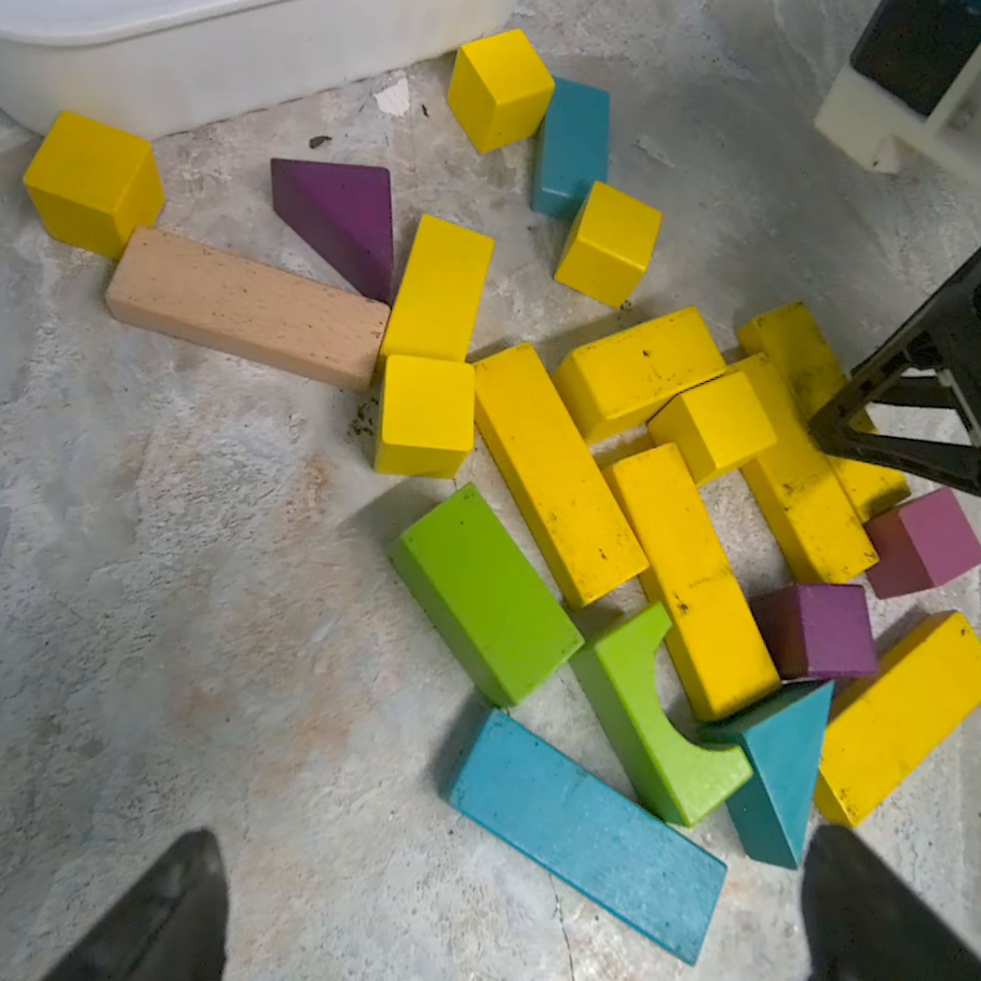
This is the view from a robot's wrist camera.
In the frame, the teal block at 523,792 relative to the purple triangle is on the right.
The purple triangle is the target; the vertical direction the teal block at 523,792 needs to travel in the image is up.
